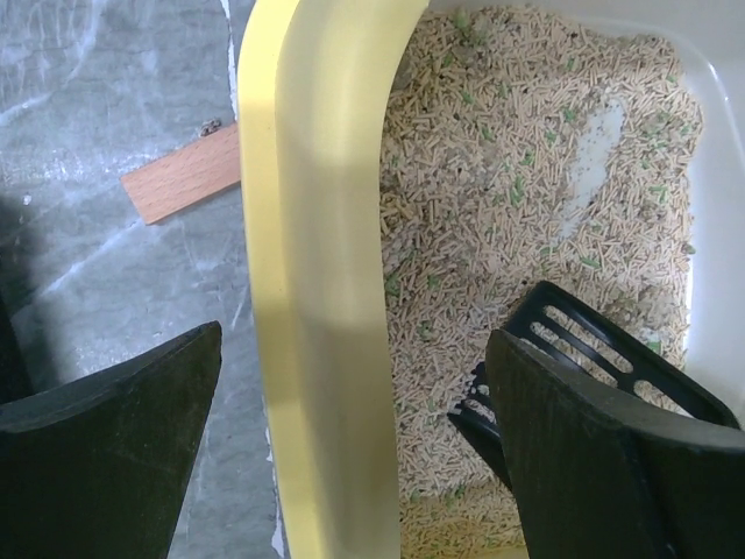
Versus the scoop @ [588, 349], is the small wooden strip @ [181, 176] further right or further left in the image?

left

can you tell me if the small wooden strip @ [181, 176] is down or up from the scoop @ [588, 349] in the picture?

up

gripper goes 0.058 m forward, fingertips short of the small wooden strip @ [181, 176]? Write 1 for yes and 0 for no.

1

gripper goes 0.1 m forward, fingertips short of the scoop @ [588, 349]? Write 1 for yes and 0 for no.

0

